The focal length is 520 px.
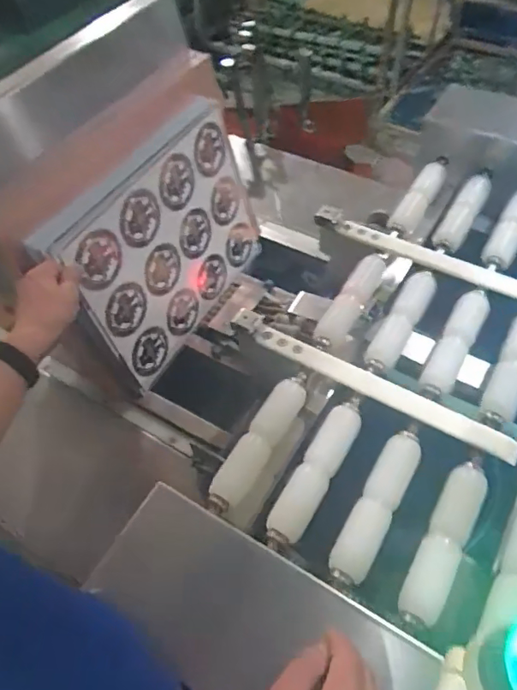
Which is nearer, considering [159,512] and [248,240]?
[159,512]

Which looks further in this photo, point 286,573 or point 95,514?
point 95,514

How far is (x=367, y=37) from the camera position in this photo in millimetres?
2369

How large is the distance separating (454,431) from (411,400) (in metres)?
0.063

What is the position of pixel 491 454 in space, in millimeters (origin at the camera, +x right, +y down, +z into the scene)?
(283, 133, 629)

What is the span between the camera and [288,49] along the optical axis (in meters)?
2.564

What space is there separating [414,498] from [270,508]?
0.579 ft

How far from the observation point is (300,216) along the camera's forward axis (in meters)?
1.144

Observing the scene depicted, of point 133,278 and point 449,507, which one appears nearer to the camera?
point 449,507

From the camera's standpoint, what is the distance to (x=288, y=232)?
1.124 m

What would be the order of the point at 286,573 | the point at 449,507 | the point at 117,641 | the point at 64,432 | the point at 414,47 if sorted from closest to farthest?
the point at 117,641 < the point at 286,573 < the point at 449,507 < the point at 64,432 < the point at 414,47

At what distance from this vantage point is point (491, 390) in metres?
0.689

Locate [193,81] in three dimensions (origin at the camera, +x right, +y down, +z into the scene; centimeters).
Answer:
(-11.1, -44.7, 88.0)

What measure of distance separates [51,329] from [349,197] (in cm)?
78.0

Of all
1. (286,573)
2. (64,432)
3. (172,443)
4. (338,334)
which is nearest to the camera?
(286,573)

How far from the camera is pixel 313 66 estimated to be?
8.229 ft

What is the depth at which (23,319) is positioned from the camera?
2.073 ft

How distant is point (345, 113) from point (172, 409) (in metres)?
1.154

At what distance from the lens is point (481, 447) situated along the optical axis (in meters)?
0.634

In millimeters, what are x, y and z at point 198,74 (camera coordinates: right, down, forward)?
(-102, -457, 876)

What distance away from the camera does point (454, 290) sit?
80.0cm

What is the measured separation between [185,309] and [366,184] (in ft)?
1.812

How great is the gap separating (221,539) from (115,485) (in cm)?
46.3
